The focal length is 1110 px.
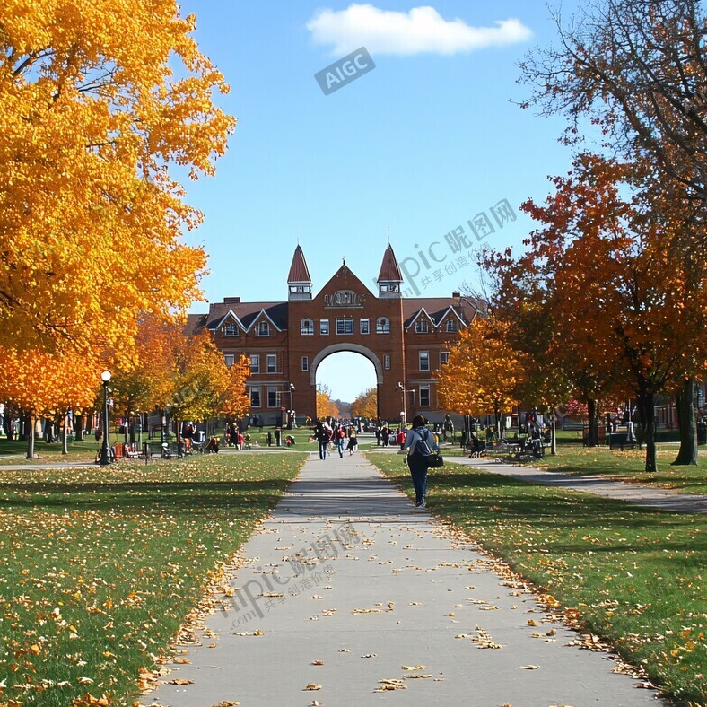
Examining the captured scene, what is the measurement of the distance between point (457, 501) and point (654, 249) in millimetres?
12516

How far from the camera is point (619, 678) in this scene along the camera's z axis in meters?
7.44

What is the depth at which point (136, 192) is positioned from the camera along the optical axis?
2460cm

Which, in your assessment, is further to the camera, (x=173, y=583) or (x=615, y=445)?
(x=615, y=445)

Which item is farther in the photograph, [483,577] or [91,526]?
[91,526]

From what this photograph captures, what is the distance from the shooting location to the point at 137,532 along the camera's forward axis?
16673 mm

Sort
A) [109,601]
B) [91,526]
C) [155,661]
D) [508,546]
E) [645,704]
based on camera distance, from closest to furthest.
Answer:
1. [645,704]
2. [155,661]
3. [109,601]
4. [508,546]
5. [91,526]

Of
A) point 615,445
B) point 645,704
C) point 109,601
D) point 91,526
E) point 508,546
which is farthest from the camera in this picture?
point 615,445

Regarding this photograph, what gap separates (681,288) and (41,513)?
1957cm

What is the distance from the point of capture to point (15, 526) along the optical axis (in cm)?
1755

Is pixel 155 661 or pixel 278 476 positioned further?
pixel 278 476

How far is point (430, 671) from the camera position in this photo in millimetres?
7696

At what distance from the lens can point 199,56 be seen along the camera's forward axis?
26.7 meters

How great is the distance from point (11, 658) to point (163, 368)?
56590 millimetres

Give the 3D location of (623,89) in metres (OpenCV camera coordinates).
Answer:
(6.82, -6.69, 28.05)

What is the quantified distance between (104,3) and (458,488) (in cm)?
1407

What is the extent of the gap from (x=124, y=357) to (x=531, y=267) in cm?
1767

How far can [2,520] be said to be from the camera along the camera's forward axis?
1846cm

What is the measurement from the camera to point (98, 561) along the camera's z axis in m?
13.3

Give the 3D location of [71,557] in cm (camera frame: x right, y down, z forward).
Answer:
(-345, 250, 1360)

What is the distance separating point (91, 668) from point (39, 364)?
2718 centimetres

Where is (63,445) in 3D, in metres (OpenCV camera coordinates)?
(-17.21, 5.46, 65.92)

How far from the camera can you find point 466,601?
10.7 metres
